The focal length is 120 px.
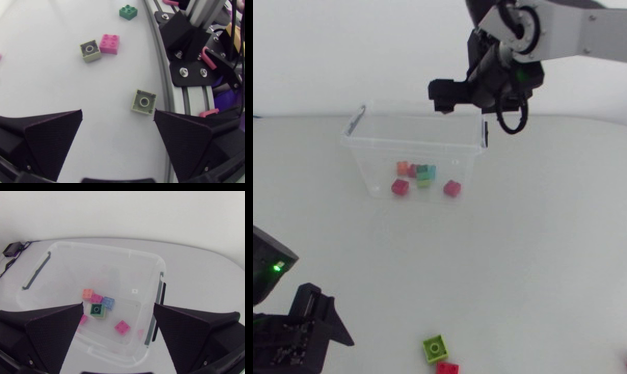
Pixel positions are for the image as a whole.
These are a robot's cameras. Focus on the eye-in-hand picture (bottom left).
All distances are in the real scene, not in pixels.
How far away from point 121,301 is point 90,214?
0.393m

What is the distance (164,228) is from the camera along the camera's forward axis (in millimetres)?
436

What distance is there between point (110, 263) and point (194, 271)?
13.07 inches

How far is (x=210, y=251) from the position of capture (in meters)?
0.444

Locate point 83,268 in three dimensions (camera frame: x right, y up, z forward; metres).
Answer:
(-0.105, 0.036, 0.299)

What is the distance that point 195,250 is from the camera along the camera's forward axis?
1.474 feet

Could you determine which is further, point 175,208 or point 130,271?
point 175,208

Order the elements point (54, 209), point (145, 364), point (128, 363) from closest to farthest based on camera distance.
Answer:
1. point (128, 363)
2. point (145, 364)
3. point (54, 209)

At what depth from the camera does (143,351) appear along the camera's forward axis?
12.7cm

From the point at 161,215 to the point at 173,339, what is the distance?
459 mm

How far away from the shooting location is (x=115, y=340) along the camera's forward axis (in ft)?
0.947

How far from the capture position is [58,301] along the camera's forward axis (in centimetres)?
31.5

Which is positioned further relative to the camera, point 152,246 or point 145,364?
point 152,246

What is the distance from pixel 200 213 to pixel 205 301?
339 mm

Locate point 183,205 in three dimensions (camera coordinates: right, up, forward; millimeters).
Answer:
(235, 289, 323)

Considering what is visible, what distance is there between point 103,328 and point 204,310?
32.7 cm

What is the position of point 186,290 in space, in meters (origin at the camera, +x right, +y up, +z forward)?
(0.217, -0.029, 0.352)

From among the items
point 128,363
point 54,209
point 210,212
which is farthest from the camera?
point 54,209

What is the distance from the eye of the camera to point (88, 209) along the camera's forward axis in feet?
1.356

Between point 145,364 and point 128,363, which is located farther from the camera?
point 145,364

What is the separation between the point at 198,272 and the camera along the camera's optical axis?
384mm

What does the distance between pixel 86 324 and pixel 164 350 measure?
23.5cm

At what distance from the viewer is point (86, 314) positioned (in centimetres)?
33.1
